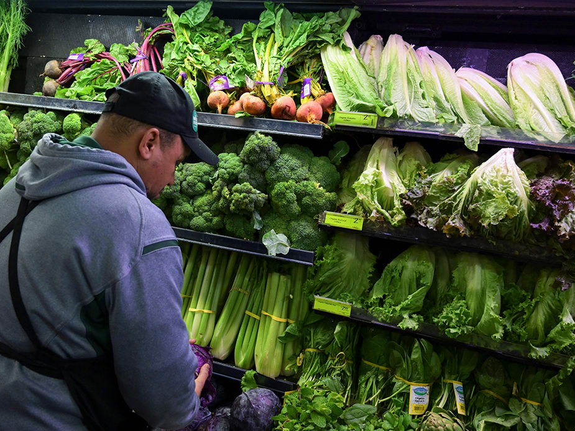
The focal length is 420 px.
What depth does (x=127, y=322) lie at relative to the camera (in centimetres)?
118

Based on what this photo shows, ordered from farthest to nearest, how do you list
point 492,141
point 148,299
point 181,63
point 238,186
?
point 181,63 > point 238,186 > point 492,141 > point 148,299

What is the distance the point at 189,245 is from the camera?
3037mm

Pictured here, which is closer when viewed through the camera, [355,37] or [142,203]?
[142,203]

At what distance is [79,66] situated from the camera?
11.2 feet

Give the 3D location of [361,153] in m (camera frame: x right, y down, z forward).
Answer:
(0.46, -0.39, 2.66)

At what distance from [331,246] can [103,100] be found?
1904 mm

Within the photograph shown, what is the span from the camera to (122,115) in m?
1.36

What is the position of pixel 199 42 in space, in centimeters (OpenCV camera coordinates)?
(-62, -121, 296)

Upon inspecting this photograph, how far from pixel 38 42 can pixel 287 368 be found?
3.55m

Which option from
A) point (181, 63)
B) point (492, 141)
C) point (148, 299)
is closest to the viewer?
point (148, 299)

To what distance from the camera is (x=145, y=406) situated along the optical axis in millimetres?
1312

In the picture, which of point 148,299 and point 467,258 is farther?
point 467,258

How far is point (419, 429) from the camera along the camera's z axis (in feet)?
6.96

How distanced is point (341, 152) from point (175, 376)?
1.71 meters

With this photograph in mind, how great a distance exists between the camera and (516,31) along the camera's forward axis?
2536mm

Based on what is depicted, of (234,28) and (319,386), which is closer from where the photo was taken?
(319,386)

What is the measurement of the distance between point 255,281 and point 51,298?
170cm

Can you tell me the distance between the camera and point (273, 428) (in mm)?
2303

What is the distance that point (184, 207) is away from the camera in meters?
2.68

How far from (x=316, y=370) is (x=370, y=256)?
733 mm

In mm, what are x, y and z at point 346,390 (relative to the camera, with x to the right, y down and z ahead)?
(332, 986, 2376)

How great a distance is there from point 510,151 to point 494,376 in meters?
1.16
